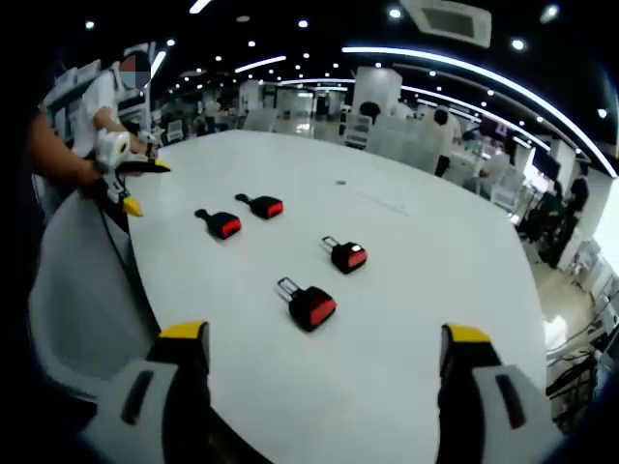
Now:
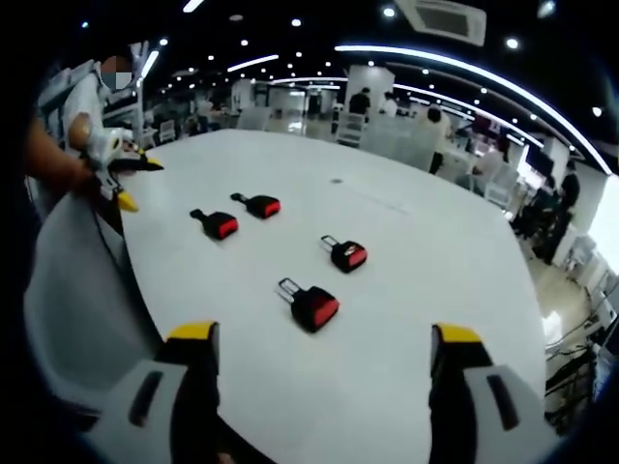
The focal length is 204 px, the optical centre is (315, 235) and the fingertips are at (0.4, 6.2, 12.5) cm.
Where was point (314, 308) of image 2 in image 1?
[311, 307]
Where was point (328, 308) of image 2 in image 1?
[325, 308]
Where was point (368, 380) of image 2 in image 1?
[366, 379]
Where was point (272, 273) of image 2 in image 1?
[271, 272]
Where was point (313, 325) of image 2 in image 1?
[310, 324]
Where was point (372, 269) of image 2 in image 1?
[372, 270]
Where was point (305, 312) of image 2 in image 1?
[302, 312]
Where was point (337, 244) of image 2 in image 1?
[337, 245]
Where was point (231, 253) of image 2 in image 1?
[233, 253]
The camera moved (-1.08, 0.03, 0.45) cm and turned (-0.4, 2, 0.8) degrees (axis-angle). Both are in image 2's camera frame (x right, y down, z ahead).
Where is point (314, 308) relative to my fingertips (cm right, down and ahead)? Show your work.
Same point in image 1: (311, 307)
Lens distortion: small
Without the rotation = (311, 307) rotated by (0.4, -2, -0.8) degrees = (305, 306)
Parallax in x = 305 − 314 = -9 px, too small to triangulate
Estimated depth ≈ 23.0 cm
Right of the camera ≈ -0.2 cm
Down from the camera ≈ 8.6 cm
Offset = (right, down, depth) − fingertips = (-0.2, 8.6, 23.0) − (0.4, 6.2, 12.5) = (-0.6, 2.4, 10.5) cm
Between the fingers? no
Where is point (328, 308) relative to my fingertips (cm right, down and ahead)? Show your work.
Same point in image 1: (325, 308)
Lens distortion: small
Without the rotation = (325, 308) rotated by (0.4, -2, -0.8) degrees = (319, 306)
Parallax in x = 319 − 328 = -9 px, too small to triangulate
Estimated depth ≈ 23.7 cm
Right of the camera ≈ 1.5 cm
Down from the camera ≈ 8.9 cm
Offset = (right, down, depth) − fingertips = (1.5, 8.9, 23.7) − (0.4, 6.2, 12.5) = (1.1, 2.7, 11.2) cm
Between the fingers? no
